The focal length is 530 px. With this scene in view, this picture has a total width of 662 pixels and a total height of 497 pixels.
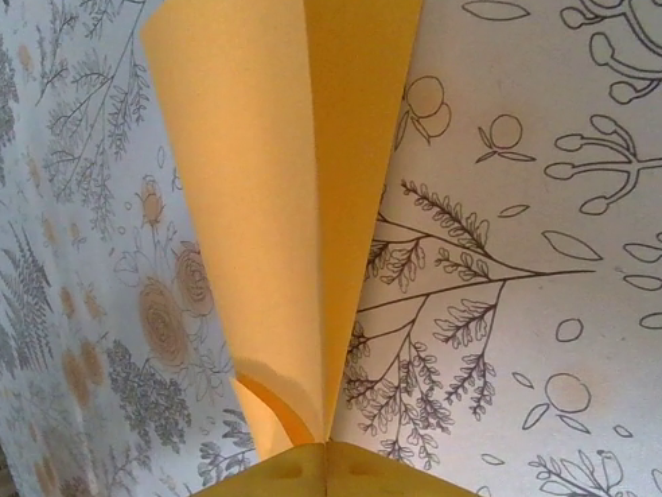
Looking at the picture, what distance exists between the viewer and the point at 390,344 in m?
0.139

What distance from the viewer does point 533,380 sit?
11.3 centimetres

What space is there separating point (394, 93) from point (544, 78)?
0.103 ft

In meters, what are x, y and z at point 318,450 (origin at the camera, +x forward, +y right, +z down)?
(0.085, -0.002, 0.033)

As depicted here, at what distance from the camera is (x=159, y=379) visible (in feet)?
0.799

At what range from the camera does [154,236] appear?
21.8cm

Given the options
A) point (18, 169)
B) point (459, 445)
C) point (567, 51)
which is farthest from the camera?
point (18, 169)

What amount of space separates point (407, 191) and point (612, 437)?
67 millimetres

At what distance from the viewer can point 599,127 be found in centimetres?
9.5

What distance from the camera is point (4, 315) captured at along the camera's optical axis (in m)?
0.428

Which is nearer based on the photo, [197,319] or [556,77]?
[556,77]

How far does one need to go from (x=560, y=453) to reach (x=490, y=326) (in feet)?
0.100

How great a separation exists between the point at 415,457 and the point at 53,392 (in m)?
0.333

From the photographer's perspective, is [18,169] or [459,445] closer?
[459,445]

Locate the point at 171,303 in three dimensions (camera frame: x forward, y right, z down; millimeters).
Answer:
(219, -67, 23)

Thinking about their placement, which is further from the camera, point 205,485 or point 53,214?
point 53,214

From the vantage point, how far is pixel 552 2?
0.096 metres

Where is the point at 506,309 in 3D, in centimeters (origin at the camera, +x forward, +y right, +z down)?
(11.4, 3.8, 1.3)

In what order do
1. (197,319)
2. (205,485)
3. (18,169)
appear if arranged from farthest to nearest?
(18,169) > (205,485) > (197,319)

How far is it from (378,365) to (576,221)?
0.217ft

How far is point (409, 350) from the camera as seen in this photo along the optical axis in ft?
0.444

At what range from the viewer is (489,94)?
4.23 inches

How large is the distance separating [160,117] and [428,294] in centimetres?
12.4
